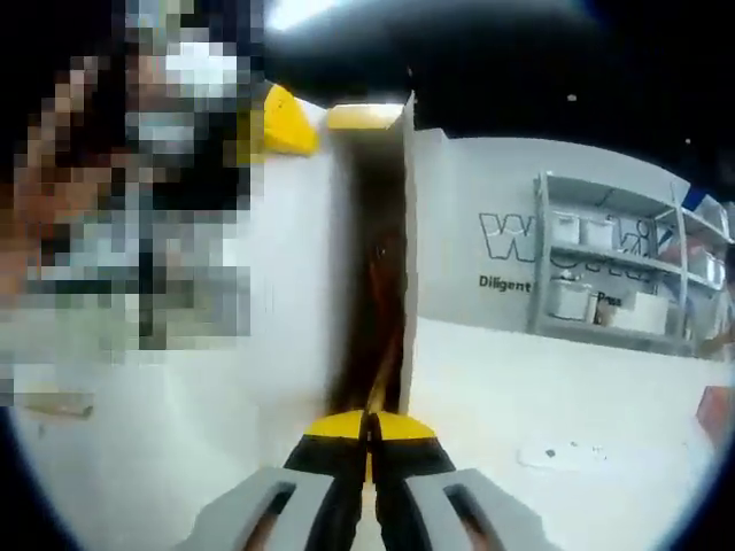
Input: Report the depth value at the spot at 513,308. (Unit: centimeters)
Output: 193 centimeters, roughly.
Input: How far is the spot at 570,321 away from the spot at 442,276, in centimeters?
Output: It's about 130 centimeters.
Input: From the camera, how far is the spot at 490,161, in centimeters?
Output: Maybe 201 centimeters.
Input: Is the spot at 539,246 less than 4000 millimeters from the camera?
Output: Yes.
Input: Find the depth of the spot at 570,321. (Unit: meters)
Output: Close to 1.42 meters.
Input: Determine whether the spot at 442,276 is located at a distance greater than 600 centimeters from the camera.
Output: No.
